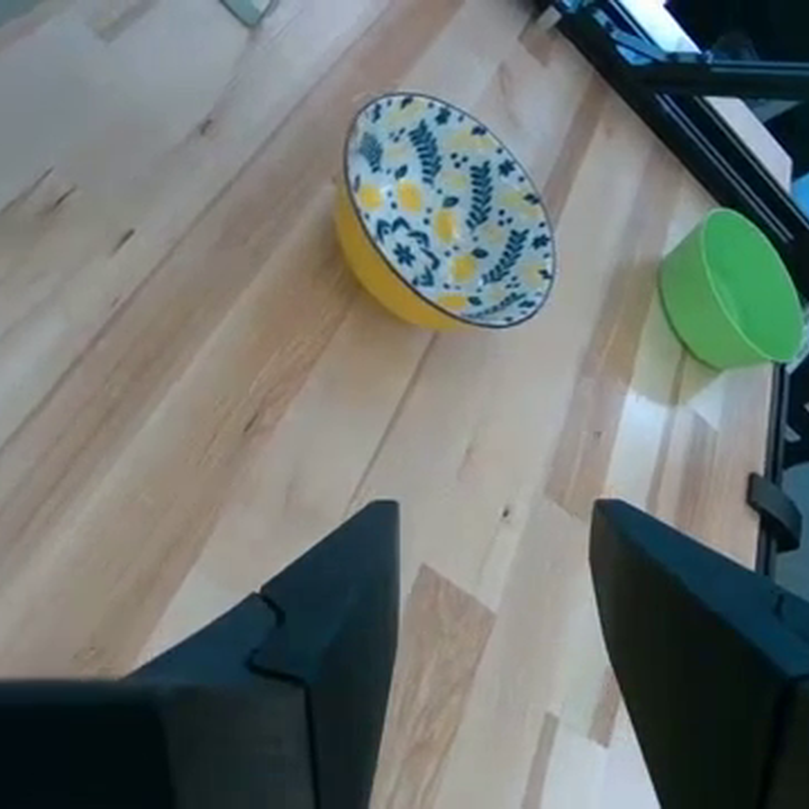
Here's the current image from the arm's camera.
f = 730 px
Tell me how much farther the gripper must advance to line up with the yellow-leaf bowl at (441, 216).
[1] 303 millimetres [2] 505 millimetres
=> 1
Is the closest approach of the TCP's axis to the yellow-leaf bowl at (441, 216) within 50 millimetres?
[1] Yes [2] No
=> 1
